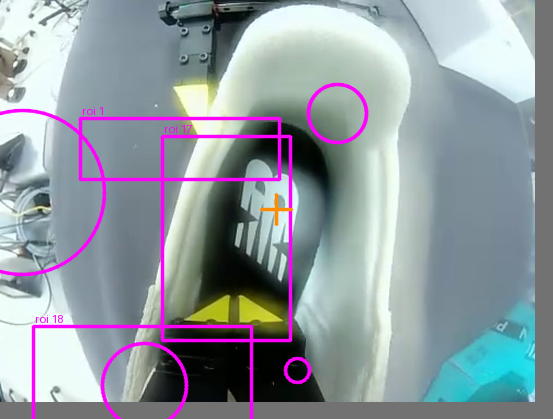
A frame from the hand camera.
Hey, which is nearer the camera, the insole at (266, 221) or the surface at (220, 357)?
Of the insole at (266, 221) and the surface at (220, 357), the lower depth value goes to the surface at (220, 357).
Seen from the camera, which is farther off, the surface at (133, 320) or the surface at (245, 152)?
When the surface at (133, 320) and the surface at (245, 152) are compared by camera distance, the farther is the surface at (133, 320).
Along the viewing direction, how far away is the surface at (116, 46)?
From the lens, the surface at (116, 46) is about 140 mm away.
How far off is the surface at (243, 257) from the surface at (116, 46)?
The actual distance between the surface at (116, 46) and the surface at (243, 257) is close to 209 mm.
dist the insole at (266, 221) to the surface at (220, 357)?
The direct distance between the insole at (266, 221) and the surface at (220, 357) works out to 66 mm.
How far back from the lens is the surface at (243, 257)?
Relative to the camera, the surface at (243, 257) sits at a depth of 111 mm.
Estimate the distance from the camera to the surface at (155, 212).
In camera coordinates, the surface at (155, 212) has a depth of 143 mm.
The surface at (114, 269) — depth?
The image puts the surface at (114, 269) at a depth of 139 mm.
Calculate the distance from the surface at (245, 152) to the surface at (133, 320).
The estimated distance from the surface at (133, 320) to the surface at (245, 152) is 151 mm.
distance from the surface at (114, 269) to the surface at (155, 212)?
The segment joining the surface at (114, 269) and the surface at (155, 212) has a length of 57 mm.
